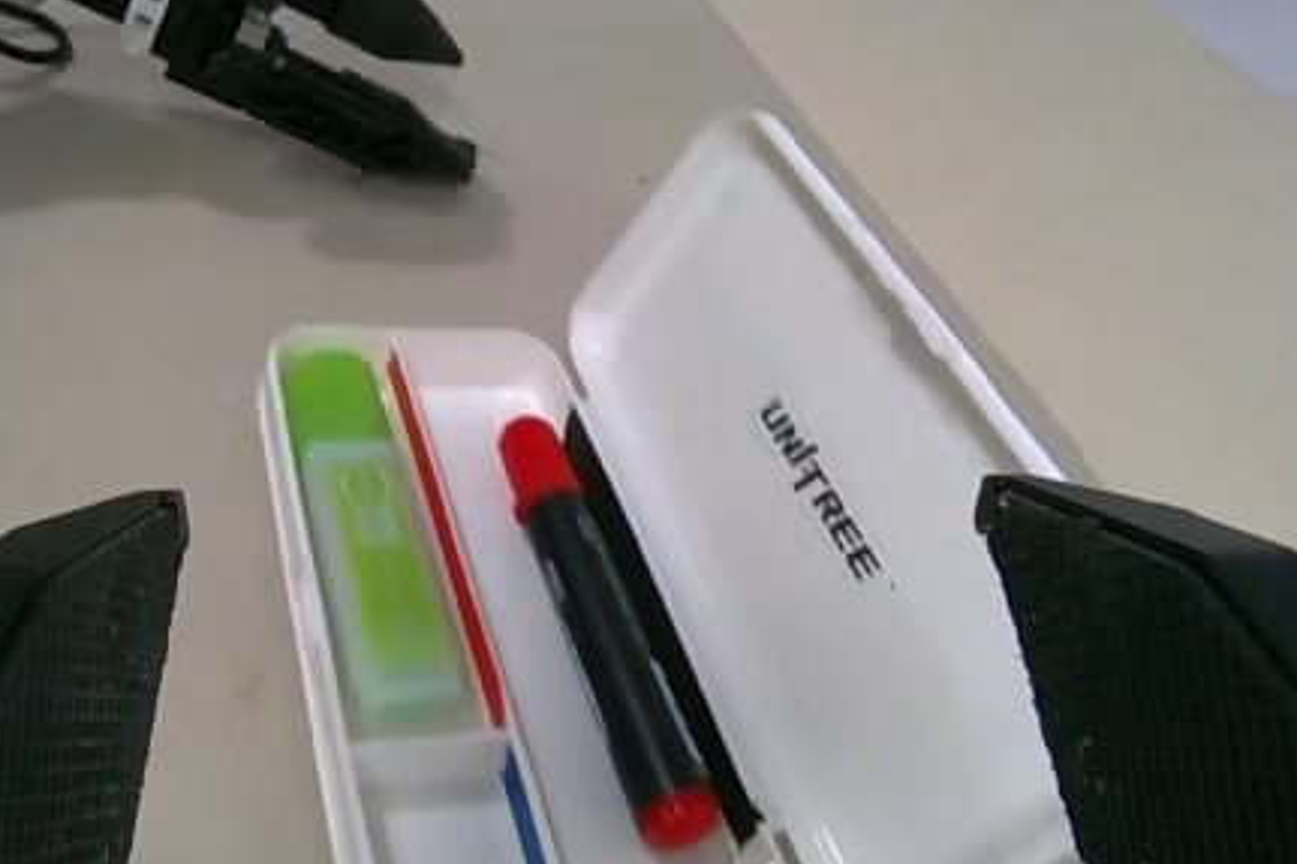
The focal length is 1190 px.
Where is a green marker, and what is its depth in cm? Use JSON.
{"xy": [395, 639], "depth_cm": 26.2}
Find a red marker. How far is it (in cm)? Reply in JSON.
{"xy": [663, 775], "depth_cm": 23.9}
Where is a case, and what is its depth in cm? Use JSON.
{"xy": [789, 413], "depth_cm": 27.6}
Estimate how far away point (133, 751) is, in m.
0.089
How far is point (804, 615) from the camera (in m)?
0.264
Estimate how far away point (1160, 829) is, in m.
0.077
